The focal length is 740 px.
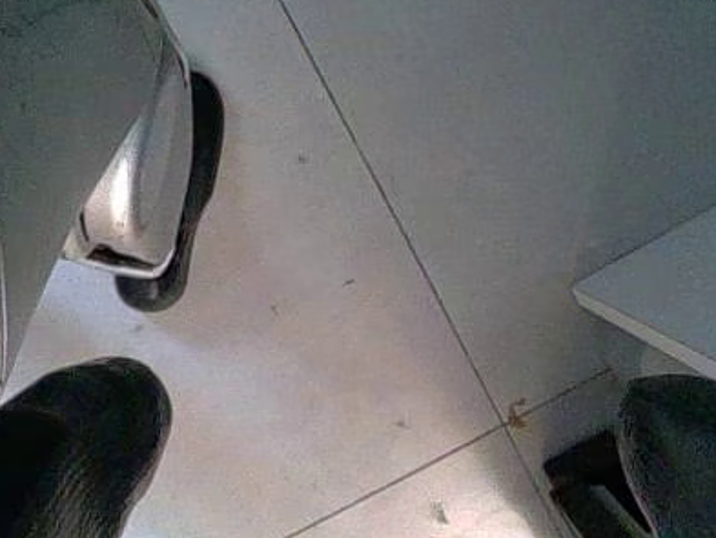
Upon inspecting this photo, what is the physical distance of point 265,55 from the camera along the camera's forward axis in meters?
0.599

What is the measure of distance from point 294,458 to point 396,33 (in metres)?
0.370

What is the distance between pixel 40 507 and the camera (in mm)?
63

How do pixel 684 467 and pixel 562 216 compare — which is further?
pixel 562 216

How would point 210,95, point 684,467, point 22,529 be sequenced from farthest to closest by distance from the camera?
point 210,95
point 684,467
point 22,529

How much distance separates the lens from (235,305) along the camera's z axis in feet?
2.014

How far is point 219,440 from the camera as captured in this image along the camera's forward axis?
2.075ft

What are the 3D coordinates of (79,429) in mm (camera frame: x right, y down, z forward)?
(-28, 16, 72)

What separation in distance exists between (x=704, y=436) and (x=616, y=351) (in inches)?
24.17

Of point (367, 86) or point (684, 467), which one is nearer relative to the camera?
point (684, 467)

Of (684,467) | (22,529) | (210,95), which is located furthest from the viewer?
(210,95)

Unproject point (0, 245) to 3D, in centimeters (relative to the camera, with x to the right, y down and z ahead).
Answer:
(-5.8, -0.4, 11.7)

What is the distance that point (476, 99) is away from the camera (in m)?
0.630

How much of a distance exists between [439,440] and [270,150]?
29.3cm

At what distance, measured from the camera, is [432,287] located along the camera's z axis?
25.50 inches

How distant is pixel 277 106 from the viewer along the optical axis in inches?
23.87

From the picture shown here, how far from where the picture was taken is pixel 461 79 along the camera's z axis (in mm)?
625

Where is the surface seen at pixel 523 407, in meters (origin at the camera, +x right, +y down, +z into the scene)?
(0.148, 0.125, 0.662)

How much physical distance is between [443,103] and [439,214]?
3.65 inches

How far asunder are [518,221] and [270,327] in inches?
9.26

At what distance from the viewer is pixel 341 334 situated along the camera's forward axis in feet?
2.060

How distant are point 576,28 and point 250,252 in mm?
330
